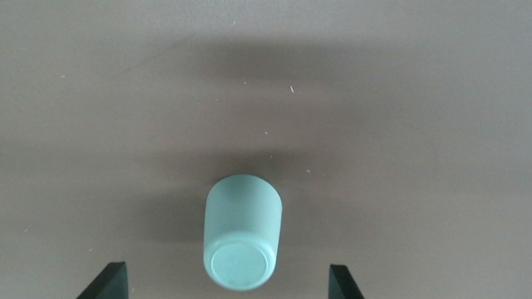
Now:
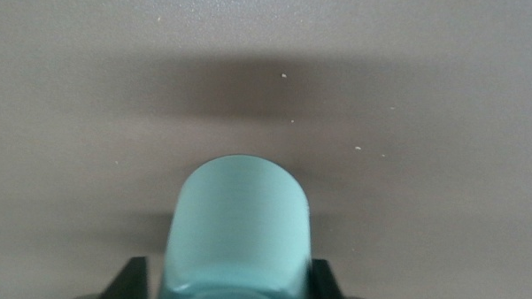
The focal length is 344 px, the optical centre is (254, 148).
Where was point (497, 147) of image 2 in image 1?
[388, 170]
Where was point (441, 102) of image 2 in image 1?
[354, 146]
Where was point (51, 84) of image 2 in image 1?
[138, 136]
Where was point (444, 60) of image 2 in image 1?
[355, 124]
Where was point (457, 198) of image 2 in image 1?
[368, 198]
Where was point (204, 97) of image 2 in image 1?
[223, 143]
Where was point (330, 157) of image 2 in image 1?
[294, 175]
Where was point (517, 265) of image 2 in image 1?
[406, 237]
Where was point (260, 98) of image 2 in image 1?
[254, 144]
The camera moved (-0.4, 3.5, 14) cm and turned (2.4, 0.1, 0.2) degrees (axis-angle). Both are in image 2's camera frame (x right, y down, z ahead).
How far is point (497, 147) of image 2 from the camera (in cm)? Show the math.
Match in image 1: (388, 170)
Lens distortion: small
Without the rotation = (388, 170) rotated by (-2.4, -0.1, -0.2) degrees = (388, 184)
Shift in x = 388 - 497 = -109 px
Pixels from centre = 388 - 254 = 134 px
Depth = (focal length × move right - pixels from centre × move ahead) / shift = (344 × (-0.4) - 134 × 14) / (-109) = (-137.6 - 1876) / (-109) = -2013.6 / (-109) = 18.5 cm
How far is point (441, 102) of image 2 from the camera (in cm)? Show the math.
Match in image 1: (354, 146)
Lens distortion: small
Without the rotation = (354, 146) rotated by (-2.4, -0.1, -0.2) degrees = (353, 160)
Shift in x = 353 - 441 = -88 px
Pixels from centre = 353 - 254 = 99 px
Depth = (focal length × move right - pixels from centre × move ahead) / shift = (344 × (-0.4) - 99 × 14) / (-88) = (-137.6 - 1386) / (-88) = -1523.6 / (-88) = 17.3 cm
